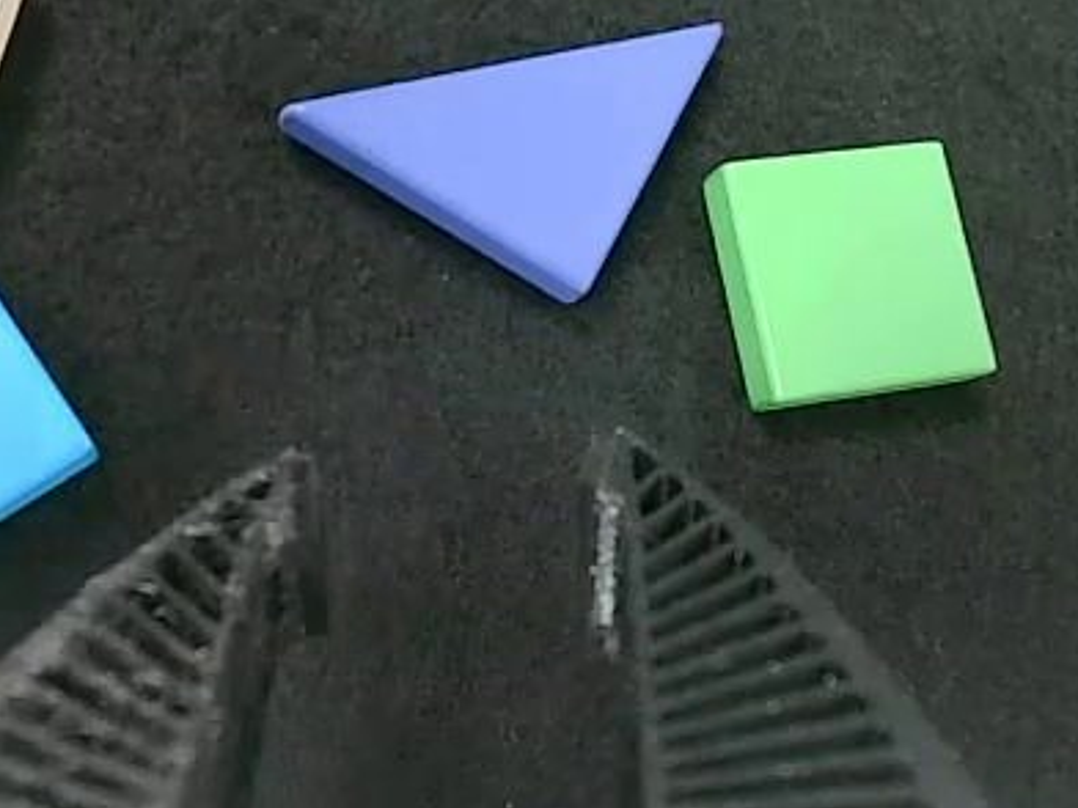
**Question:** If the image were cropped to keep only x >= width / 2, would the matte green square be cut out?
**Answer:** no

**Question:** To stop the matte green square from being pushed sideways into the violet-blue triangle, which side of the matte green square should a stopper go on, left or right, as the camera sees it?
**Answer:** left

